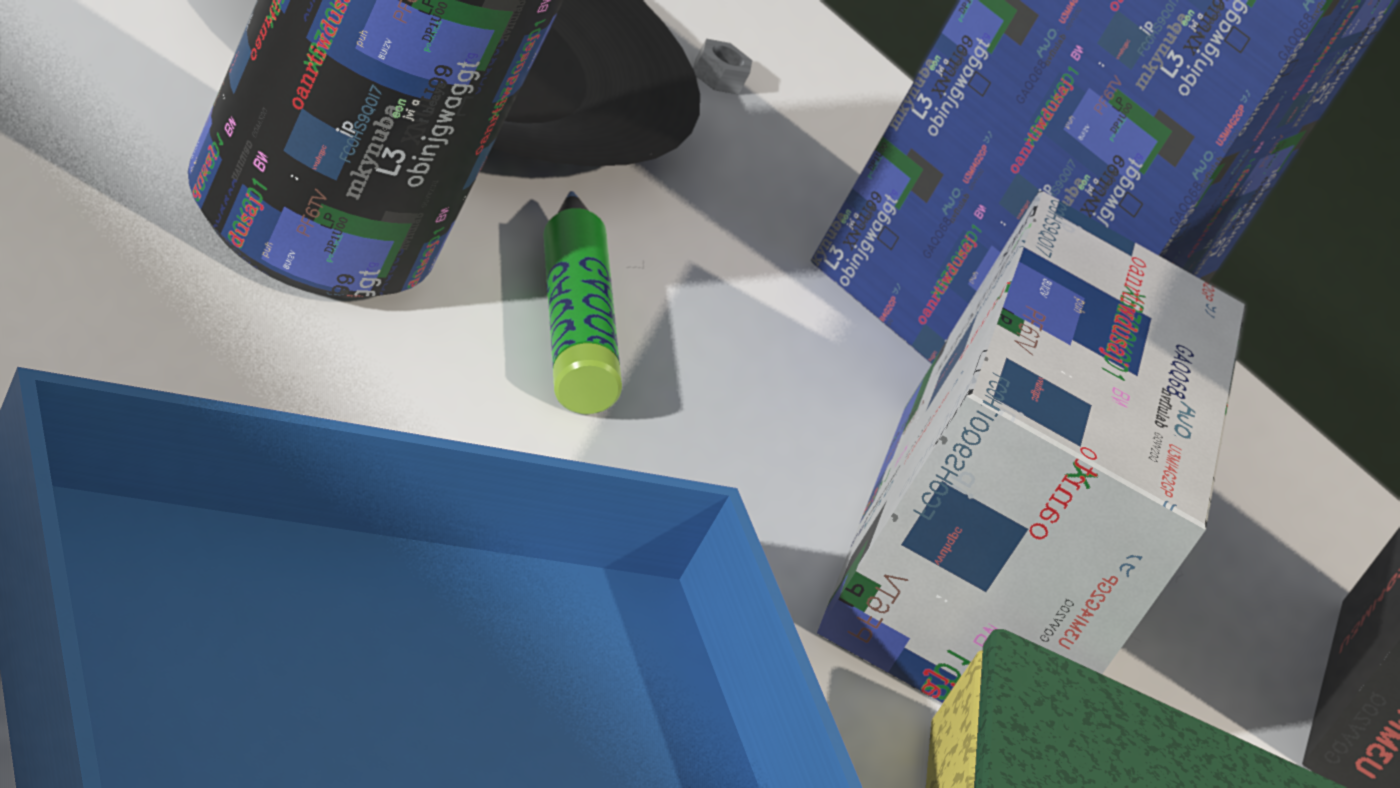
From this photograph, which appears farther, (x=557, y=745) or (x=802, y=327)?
(x=802, y=327)

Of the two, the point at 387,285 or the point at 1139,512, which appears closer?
the point at 1139,512

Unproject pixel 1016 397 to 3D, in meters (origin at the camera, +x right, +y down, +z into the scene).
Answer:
(0.072, 0.001, 0.646)

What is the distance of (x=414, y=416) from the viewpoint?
2.216 feet

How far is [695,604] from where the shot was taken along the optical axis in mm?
658

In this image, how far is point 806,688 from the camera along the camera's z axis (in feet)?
2.000

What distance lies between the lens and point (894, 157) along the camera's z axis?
0.794 m

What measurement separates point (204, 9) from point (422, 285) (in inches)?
4.62

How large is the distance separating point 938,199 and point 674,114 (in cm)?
8.5

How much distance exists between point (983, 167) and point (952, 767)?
206mm

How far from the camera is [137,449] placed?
0.594 m

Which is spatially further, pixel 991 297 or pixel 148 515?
pixel 991 297

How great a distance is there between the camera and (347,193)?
67.3cm

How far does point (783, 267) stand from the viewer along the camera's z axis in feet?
2.657

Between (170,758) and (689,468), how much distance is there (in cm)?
19.7

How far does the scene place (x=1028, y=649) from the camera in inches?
25.71

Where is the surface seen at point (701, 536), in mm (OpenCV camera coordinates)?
(0, 33, 659)
